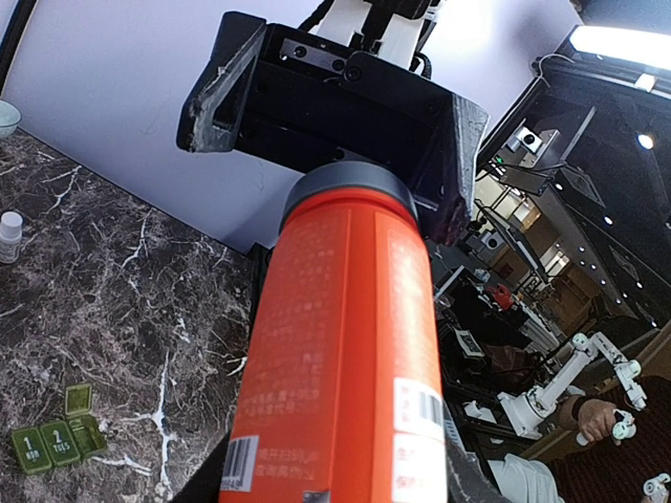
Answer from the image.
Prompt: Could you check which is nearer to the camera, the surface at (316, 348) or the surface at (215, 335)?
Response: the surface at (316, 348)

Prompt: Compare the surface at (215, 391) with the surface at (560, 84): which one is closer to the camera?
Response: the surface at (215, 391)

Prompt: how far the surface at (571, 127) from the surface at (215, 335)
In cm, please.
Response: 77.7 centimeters

